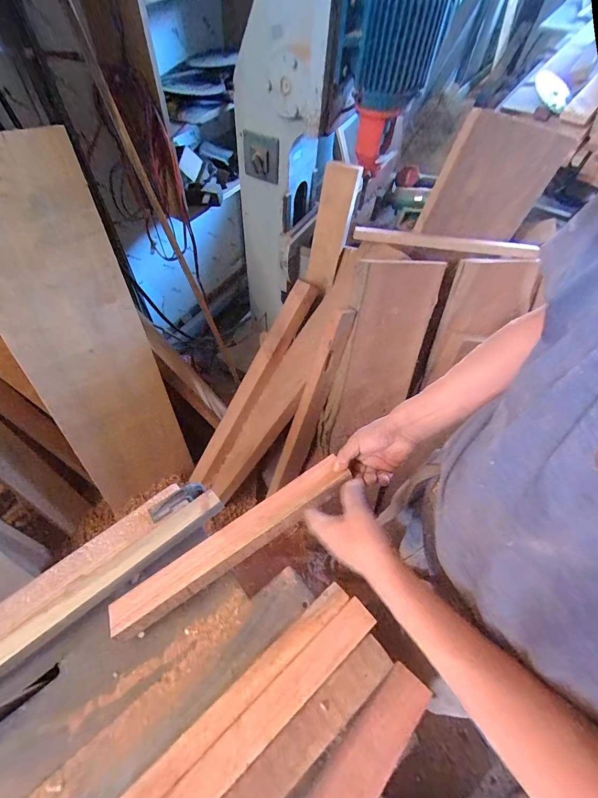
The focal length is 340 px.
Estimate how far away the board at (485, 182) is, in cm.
76.8
